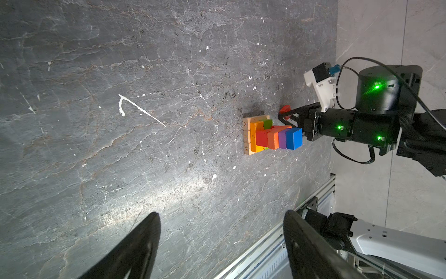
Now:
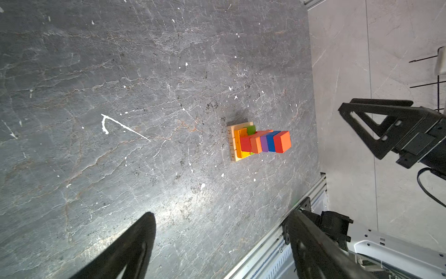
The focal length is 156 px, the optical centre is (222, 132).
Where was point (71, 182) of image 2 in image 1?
[87, 162]
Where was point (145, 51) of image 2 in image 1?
[166, 29]
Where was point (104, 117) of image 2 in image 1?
[122, 98]
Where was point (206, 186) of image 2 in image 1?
[217, 177]
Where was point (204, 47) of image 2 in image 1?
[226, 30]
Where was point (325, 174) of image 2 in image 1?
[334, 175]
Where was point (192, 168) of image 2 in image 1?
[205, 158]
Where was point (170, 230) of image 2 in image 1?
[180, 218]
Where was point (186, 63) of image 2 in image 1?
[207, 47]
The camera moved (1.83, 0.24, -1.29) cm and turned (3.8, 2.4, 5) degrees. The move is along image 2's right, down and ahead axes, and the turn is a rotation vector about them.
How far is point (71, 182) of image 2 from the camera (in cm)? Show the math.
Match in image 1: (87, 162)
Lens distortion: small
Without the rotation = (87, 162) rotated by (-3.8, -2.4, -5) degrees = (76, 187)
Disparity in x = 76 - 71 = 5 px, too small to triangulate
Estimated depth ≈ 18.6 cm
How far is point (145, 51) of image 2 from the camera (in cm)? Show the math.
Match in image 1: (166, 29)
Lens distortion: small, but non-square pixels can throw off triangulation
Estimated depth ≈ 24.1 cm
